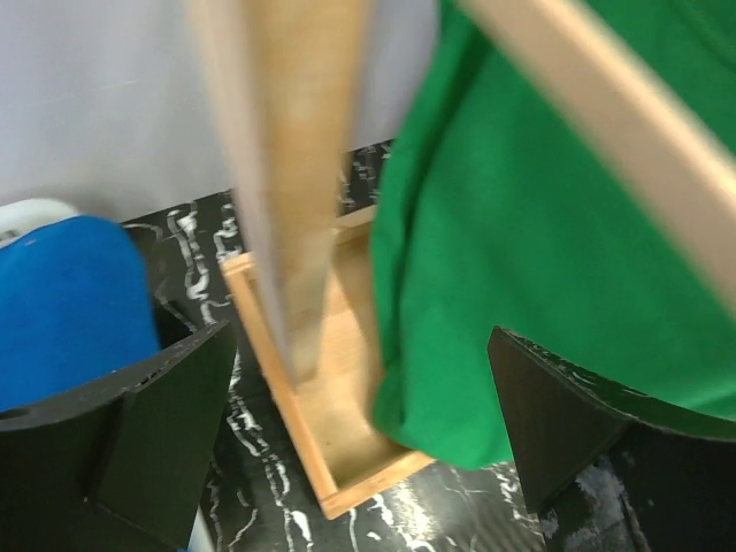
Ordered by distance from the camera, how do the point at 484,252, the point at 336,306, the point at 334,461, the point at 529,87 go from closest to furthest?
the point at 529,87 < the point at 484,252 < the point at 334,461 < the point at 336,306

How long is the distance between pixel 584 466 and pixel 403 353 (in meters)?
0.303

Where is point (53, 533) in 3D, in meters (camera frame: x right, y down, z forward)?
(-0.047, 0.038, 0.067)

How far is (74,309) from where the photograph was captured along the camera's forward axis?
297mm

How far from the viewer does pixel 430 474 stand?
1.358 ft

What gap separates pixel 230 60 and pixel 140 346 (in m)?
0.288

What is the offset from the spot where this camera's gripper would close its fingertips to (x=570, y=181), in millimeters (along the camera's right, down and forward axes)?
(107, -71, 85)

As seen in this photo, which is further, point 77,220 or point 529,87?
point 77,220

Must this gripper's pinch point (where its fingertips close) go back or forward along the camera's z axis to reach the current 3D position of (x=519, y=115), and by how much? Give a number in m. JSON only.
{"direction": "forward", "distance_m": 0.089}

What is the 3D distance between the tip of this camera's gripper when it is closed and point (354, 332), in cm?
30.0

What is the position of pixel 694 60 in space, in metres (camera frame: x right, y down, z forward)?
(0.123, -0.083, 0.168)

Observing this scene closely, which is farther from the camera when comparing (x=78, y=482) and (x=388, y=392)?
(x=388, y=392)

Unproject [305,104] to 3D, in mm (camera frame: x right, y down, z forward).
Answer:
(-10, -27, 68)

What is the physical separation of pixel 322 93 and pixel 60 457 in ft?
0.215

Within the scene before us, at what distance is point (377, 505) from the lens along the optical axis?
0.399 meters

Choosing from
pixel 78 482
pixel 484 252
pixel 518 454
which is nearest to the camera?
pixel 78 482

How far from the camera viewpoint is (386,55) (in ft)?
1.372

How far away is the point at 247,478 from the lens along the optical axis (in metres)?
0.392

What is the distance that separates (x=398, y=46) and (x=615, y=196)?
0.279 metres

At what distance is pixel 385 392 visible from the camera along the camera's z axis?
39.6cm

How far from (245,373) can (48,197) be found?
0.753 feet

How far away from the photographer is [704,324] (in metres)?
0.210

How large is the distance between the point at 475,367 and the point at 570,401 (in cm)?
26.5

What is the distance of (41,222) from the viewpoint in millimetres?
346

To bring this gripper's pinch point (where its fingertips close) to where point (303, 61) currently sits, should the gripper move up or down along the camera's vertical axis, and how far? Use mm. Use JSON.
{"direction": "up", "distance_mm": 49}

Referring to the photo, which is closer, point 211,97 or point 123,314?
point 123,314

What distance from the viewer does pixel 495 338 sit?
149 mm
